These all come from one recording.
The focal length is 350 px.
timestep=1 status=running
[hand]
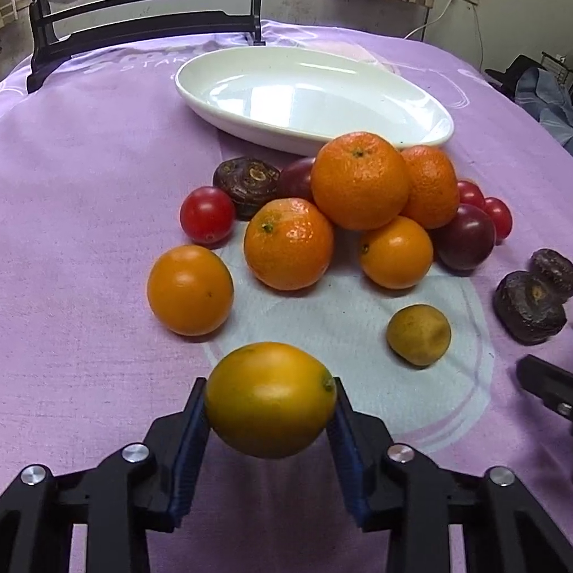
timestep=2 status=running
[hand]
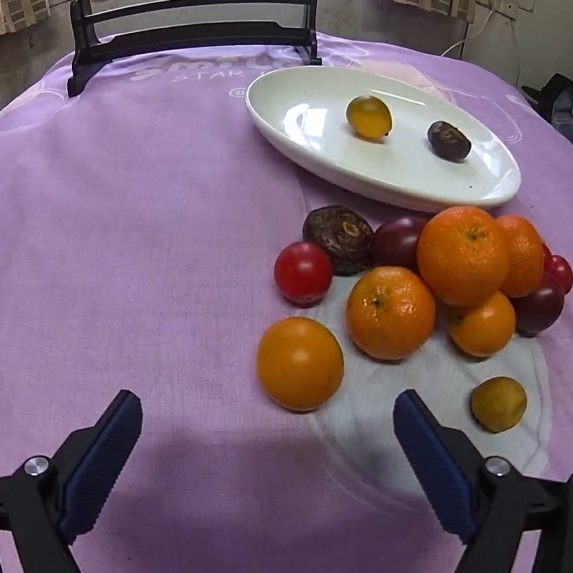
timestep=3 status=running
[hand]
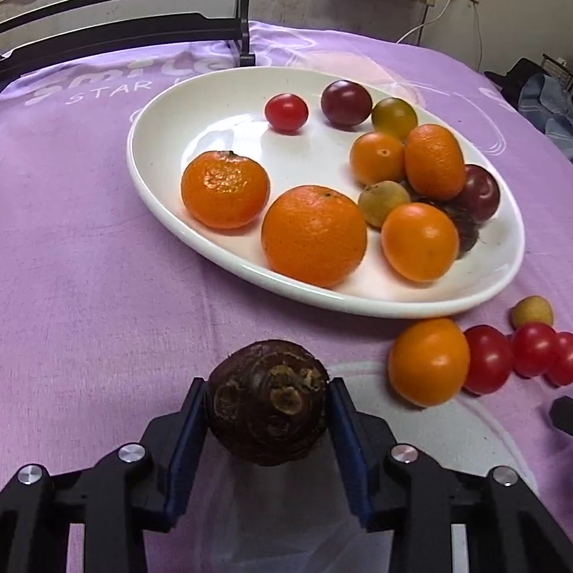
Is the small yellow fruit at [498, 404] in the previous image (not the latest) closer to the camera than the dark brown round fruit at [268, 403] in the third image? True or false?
false

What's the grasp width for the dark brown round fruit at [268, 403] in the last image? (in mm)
38 millimeters

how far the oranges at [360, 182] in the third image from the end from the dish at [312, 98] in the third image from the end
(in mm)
228 millimeters

